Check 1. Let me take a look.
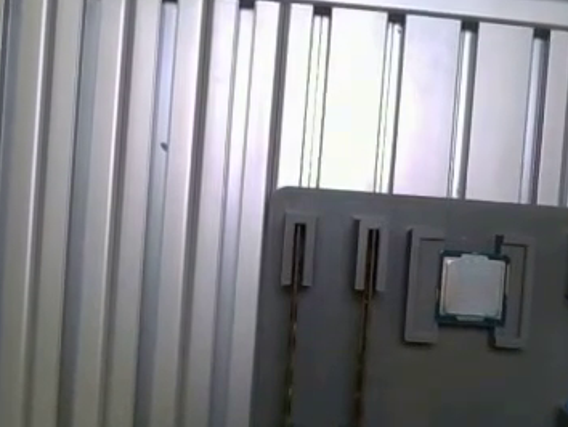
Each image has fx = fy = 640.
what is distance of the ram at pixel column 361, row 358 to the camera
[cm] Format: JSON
{"answer_cm": 32.0}

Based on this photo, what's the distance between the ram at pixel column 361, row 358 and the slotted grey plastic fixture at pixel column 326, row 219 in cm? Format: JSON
{"answer_cm": 7.4}

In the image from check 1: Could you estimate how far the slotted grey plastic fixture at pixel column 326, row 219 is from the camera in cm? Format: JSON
{"answer_cm": 32.7}

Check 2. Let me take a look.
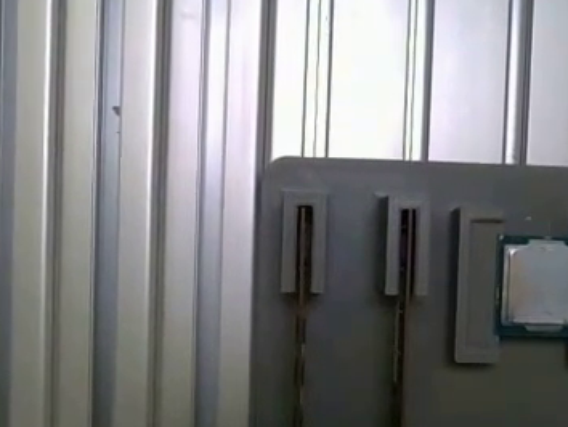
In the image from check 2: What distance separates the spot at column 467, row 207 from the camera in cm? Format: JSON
{"answer_cm": 22.8}

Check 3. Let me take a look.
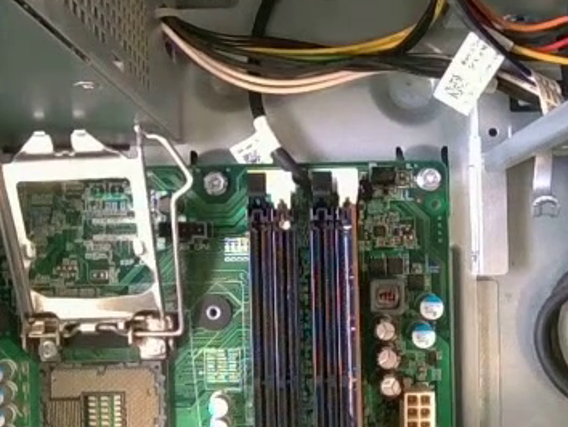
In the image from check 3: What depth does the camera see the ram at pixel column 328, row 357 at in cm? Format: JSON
{"answer_cm": 20.6}

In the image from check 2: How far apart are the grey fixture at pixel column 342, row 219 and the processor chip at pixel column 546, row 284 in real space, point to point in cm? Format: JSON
{"answer_cm": 7.9}

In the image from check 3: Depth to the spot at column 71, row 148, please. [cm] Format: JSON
{"answer_cm": 19.6}

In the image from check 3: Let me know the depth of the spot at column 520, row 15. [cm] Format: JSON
{"answer_cm": 20.8}

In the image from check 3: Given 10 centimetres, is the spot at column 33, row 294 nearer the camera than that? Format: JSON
{"answer": false}

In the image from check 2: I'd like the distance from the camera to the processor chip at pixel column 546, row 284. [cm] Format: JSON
{"answer_cm": 22.4}

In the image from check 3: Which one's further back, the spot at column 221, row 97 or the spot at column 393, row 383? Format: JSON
{"answer": "spot at column 221, row 97"}

